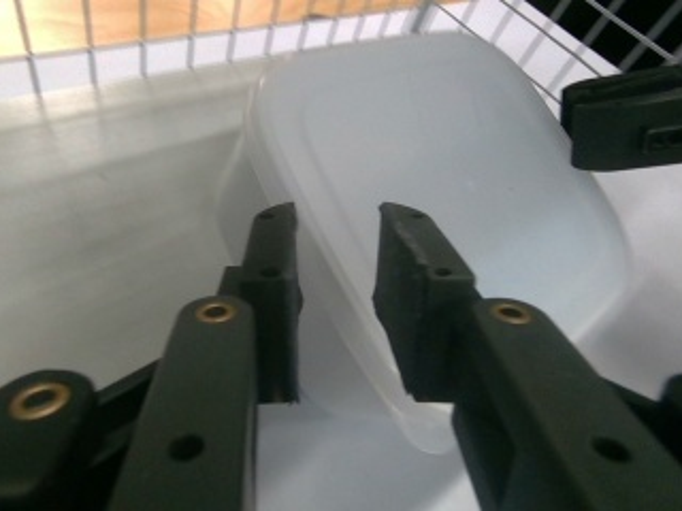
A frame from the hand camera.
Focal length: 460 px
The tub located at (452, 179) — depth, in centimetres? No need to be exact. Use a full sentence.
The distance between the lens and the tub located at (452, 179) is 15 cm.
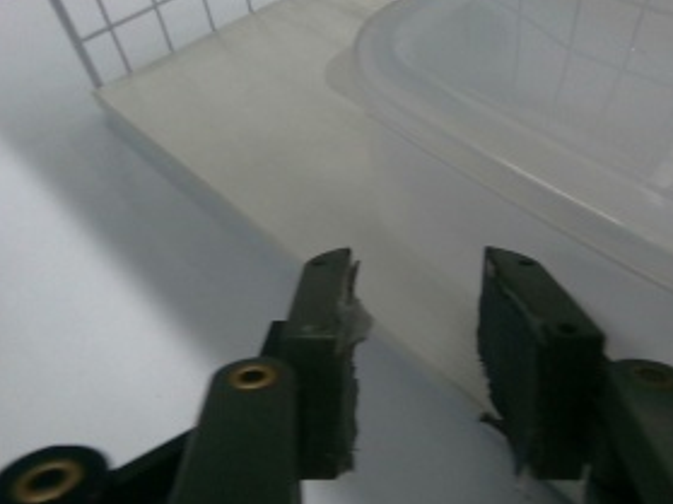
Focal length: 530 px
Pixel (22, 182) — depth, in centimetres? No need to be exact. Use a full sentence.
The distance between the lens and pixel (22, 182) is 24 cm.
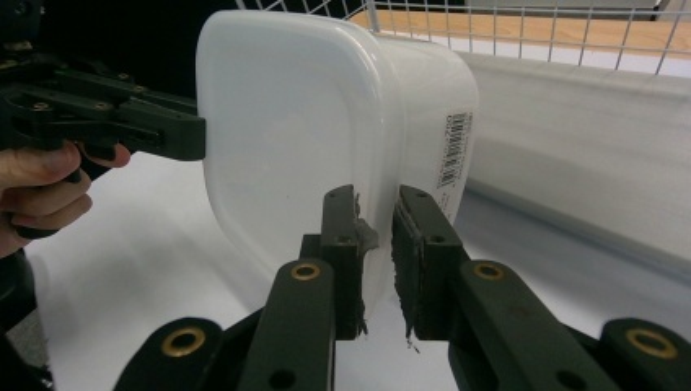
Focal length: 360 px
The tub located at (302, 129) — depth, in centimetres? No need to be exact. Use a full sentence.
The distance between the lens and the tub located at (302, 129) is 14 cm.
